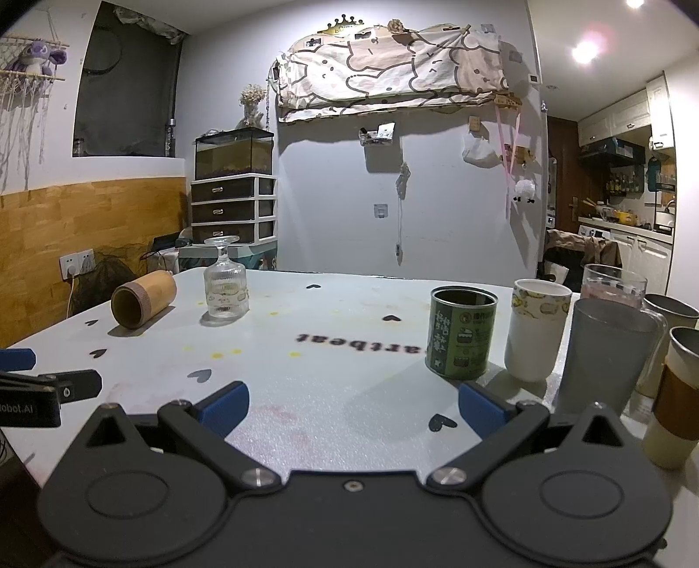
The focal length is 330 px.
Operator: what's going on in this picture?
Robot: a robot gripper with blue-tipped fingers faces a white table with a green tin, several cups, a clear glass bottle and a tan cylinder lying on its side.
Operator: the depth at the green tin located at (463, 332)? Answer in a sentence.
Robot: The camera is 303mm from the green tin located at (463, 332).
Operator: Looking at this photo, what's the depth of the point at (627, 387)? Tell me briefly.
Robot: 166mm.
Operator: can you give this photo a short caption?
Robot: robot gripper facing cups and containers
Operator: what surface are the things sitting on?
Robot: a white tabletop with dark hearts
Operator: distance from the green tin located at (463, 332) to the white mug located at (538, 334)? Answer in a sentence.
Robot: It comes to 75mm.
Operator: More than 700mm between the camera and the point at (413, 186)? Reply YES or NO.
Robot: YES
